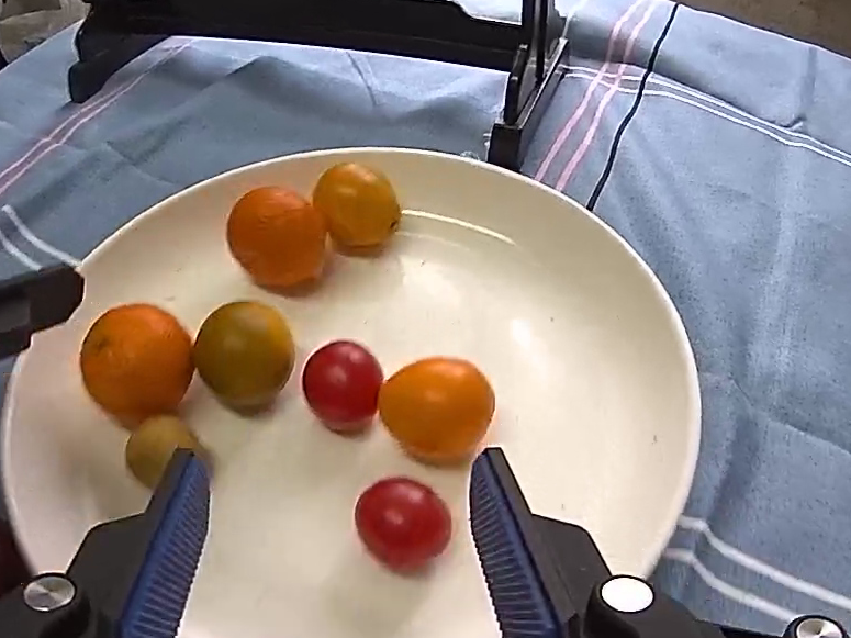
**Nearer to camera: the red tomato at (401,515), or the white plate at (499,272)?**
the red tomato

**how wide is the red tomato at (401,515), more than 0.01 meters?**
yes

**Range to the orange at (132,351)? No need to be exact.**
roughly 24 centimeters

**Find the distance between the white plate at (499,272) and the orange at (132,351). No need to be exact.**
roughly 16 centimeters

